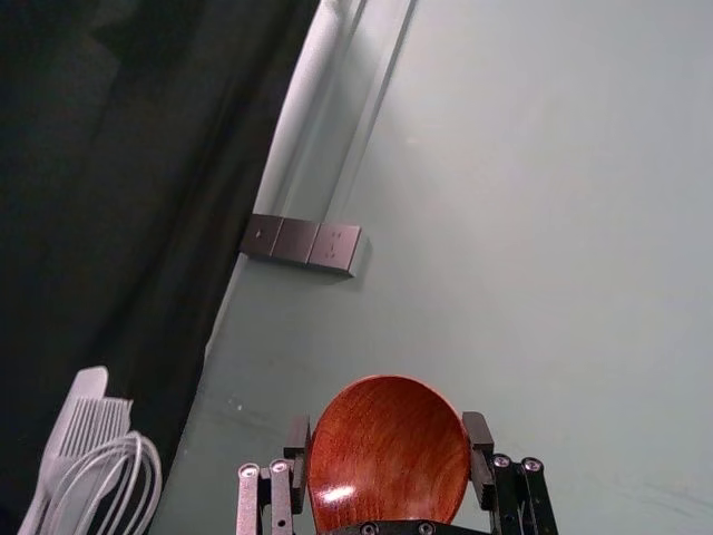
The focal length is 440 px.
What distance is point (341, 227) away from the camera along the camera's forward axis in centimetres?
82.1

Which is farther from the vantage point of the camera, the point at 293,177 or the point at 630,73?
the point at 293,177

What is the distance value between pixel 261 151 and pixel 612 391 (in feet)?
2.615

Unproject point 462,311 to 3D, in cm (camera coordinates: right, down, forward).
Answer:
(17.6, 7.0, 72.0)

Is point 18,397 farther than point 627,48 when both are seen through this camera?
No

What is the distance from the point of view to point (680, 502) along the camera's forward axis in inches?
21.23

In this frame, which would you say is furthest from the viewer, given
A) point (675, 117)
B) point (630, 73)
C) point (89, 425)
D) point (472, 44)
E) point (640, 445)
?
point (472, 44)

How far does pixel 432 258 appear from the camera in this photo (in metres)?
0.772

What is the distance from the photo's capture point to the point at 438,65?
909mm

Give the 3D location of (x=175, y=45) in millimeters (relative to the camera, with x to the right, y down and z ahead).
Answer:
(-340, -422, 820)

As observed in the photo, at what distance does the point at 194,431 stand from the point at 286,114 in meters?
0.712

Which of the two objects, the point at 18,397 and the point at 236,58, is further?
the point at 236,58

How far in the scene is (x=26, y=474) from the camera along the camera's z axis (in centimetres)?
71.5

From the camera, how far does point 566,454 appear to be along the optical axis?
23.60 inches

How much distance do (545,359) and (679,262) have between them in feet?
0.767

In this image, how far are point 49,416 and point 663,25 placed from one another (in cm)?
124.1

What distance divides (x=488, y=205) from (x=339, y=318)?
0.332 meters

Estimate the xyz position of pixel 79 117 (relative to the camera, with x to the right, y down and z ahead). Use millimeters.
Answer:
(-453, -248, 712)

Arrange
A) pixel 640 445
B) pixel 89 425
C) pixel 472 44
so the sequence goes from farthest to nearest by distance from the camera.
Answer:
pixel 472 44 > pixel 640 445 > pixel 89 425

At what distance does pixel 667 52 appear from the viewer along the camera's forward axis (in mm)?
729

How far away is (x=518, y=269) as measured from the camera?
0.708 metres

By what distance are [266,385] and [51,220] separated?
0.453m

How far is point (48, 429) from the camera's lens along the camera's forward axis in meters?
0.733
